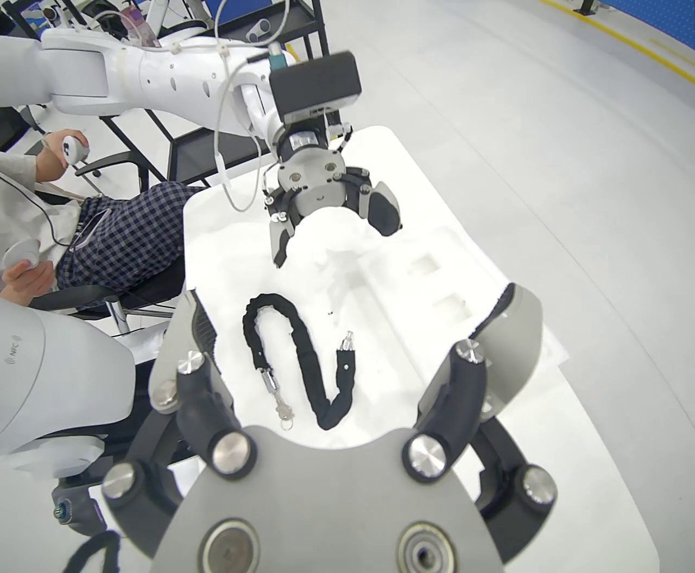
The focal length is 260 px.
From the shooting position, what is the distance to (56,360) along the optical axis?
0.354m

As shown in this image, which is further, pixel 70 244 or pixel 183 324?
pixel 70 244

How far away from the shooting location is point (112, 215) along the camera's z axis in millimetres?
688

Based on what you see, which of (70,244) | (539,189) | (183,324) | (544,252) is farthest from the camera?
(539,189)

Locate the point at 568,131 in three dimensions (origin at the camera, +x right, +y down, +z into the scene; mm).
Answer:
(1277, -802, 1310)

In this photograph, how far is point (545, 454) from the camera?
34.4 centimetres

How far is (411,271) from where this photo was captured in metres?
0.470

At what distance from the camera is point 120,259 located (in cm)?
68.4

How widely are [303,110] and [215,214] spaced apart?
538 mm

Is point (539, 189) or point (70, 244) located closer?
point (70, 244)

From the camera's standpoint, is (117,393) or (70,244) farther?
(70,244)

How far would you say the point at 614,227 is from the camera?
1052mm

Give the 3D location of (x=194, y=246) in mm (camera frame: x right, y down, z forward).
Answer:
(-346, -75, 626)

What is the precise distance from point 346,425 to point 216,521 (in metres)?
0.412

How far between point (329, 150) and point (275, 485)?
0.294 metres

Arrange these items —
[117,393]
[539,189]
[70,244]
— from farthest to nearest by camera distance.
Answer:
[539,189] > [70,244] > [117,393]

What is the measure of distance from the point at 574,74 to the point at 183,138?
2.385m

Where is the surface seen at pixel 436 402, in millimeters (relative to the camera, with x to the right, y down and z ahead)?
(28, 36, 72)

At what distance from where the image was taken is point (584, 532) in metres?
0.293

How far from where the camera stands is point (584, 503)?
30.8 centimetres

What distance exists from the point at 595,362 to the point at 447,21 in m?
2.705

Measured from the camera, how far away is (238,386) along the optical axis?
1.532 ft

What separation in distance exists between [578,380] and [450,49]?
2.262 meters
